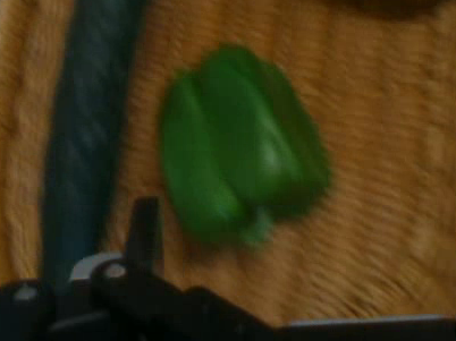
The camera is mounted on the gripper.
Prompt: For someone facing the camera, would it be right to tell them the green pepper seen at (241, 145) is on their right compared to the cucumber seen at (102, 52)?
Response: no

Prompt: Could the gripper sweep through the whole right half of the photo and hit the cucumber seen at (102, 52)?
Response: no

